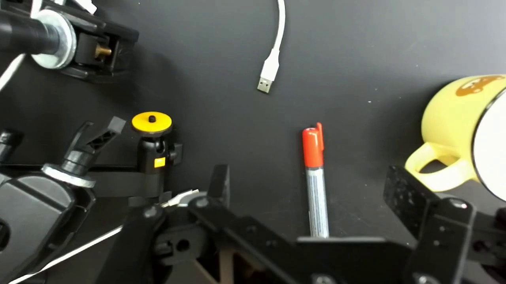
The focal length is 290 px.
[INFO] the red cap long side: 4 centimetres.
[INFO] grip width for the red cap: 2 centimetres.
